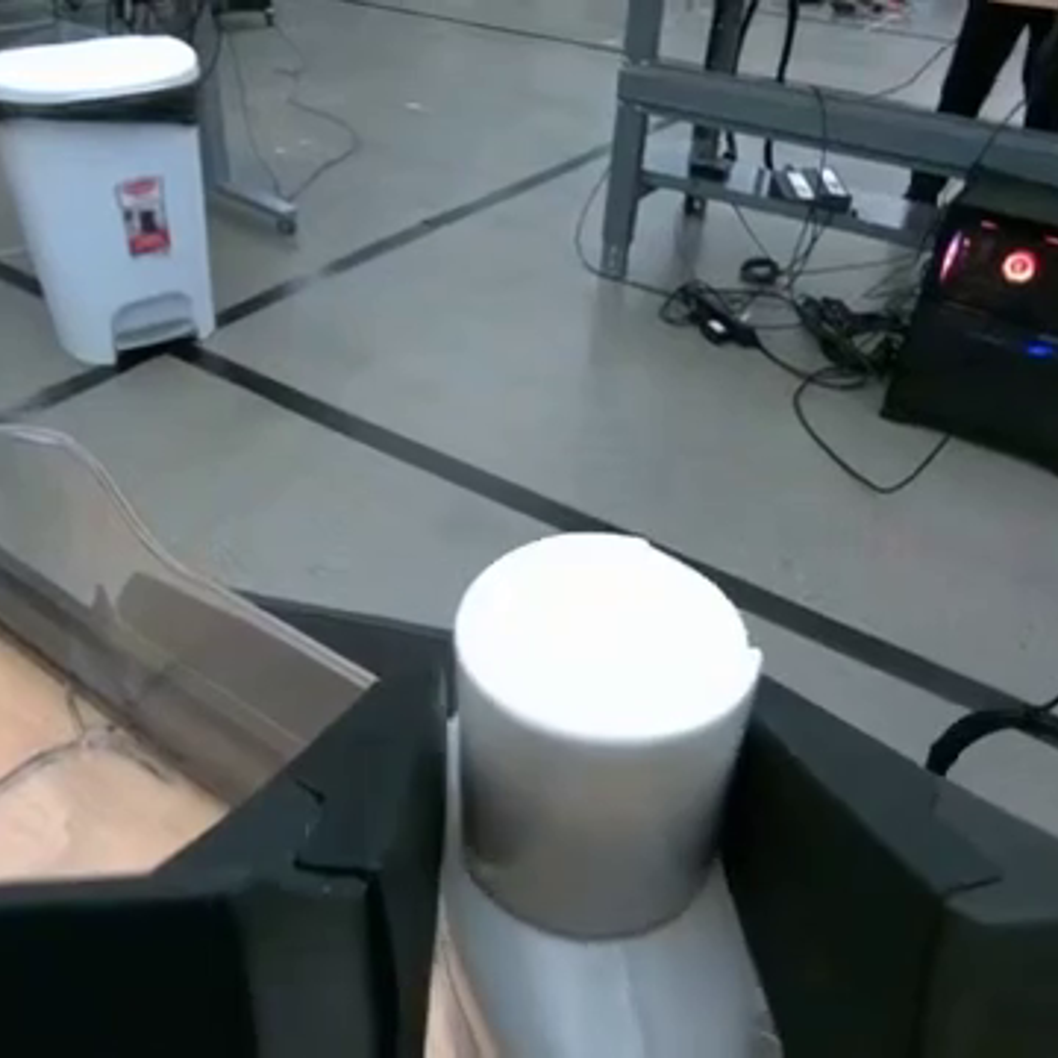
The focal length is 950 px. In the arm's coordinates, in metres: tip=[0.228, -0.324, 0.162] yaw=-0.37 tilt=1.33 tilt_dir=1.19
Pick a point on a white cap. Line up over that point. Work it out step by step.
White cap: pixel (603, 677)
Going straight down, the gripper lands: below the image
Gap right in the image ≈ -0.004 m
Gap up in the image ≈ -0.025 m, after correcting for the viewing angle (in raw pixels, the point is above the landing spot)
Image right, in the arm's axes = (cos(yaw), sin(yaw)) = (cos(-0.37), sin(-0.37)) = (0.932, -0.362)
Image up, in the arm's axes = (-sin(yaw), cos(yaw)) = (0.362, 0.932)
Move = gap right × image right + gap up × image up = -0.004 × (0.932, -0.362) + (-0.025) × (0.362, 0.932) = (-0.013, -0.022) m
New position = tip + move = (0.228, -0.324) + (-0.013, -0.022) = (0.215, -0.346) m
Length of the move = √((-0.013)² + (-0.022)²) = 0.026 m
Lined up to begin with (within 0.02 m)? 0.026 ≥ 0.02, so no
